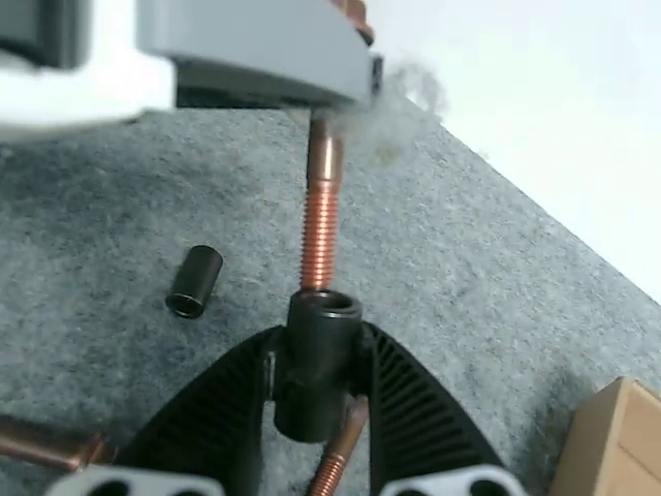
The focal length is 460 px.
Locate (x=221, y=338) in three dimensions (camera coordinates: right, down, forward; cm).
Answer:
(-5.6, 4.1, 21.4)

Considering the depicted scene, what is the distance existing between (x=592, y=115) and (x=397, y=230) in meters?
0.208

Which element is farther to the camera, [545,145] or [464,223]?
[545,145]

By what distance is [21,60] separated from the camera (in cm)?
5.3

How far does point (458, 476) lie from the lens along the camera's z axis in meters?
0.075

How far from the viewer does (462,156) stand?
445 mm

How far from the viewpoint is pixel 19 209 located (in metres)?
0.217

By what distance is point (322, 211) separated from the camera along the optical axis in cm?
11.8

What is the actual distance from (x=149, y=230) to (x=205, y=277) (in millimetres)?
45

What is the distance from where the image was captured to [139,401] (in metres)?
0.183

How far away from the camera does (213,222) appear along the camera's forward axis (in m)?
0.260

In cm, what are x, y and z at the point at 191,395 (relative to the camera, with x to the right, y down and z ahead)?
(-3.0, 2.9, 9.3)

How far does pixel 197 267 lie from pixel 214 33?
166 millimetres

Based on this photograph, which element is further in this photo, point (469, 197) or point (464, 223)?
point (469, 197)

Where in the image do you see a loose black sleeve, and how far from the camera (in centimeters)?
(193, 282), 21.3 centimeters

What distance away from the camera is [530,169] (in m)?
0.438

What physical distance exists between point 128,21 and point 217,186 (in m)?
0.224

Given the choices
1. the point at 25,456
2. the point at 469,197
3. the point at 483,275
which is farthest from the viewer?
the point at 469,197
